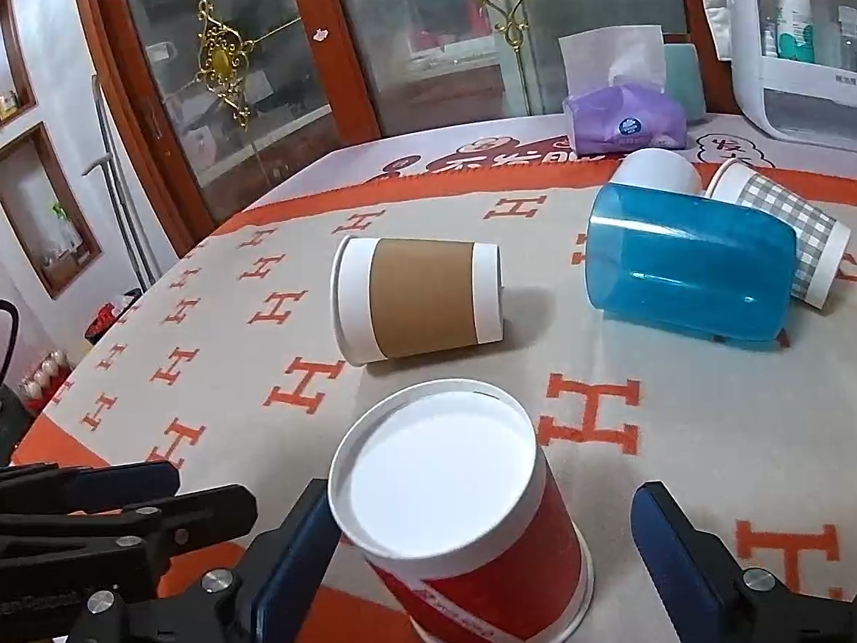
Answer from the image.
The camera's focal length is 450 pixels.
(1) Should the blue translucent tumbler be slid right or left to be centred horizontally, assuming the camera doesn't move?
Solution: left
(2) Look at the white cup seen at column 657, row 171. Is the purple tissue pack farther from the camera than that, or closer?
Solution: farther
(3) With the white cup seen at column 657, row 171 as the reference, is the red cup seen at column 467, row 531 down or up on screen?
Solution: down
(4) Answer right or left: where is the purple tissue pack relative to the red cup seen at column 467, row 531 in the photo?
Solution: right
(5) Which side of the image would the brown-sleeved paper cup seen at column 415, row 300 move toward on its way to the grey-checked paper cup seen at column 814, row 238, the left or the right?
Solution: right
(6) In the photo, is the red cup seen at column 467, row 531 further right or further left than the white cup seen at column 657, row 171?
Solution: left
